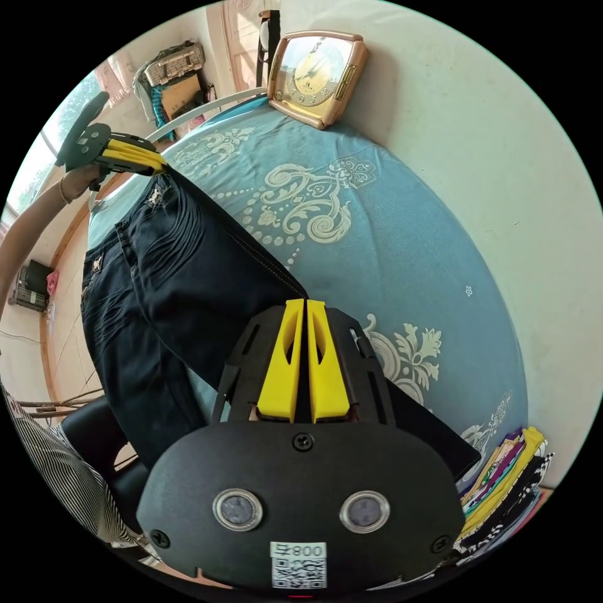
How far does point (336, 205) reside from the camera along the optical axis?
328 mm

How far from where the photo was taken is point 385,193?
335 mm

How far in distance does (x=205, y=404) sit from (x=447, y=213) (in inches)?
27.34

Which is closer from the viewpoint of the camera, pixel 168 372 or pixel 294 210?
pixel 168 372

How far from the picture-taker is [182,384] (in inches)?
9.93

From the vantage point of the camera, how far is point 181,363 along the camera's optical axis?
26.2 centimetres

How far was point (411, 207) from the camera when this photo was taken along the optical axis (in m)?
0.330

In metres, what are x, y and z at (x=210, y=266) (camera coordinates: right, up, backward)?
(-0.162, 0.073, -0.279)

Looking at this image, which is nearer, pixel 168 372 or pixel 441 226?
pixel 168 372

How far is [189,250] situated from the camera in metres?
0.288

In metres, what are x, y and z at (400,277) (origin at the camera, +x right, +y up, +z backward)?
(0.182, 0.058, -0.301)

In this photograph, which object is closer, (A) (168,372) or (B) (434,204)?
(A) (168,372)

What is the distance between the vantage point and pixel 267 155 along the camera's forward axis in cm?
36.0

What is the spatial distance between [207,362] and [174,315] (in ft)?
0.340

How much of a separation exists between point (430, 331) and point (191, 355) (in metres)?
0.435

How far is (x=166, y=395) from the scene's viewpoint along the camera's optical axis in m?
0.243

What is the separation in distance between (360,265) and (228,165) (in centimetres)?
43.0

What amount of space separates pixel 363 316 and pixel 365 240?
5.72 inches

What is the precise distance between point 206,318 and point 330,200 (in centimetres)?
33.2

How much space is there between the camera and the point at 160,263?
0.934 feet

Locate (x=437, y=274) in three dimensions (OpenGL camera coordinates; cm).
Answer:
(27.8, 6.9, -30.1)
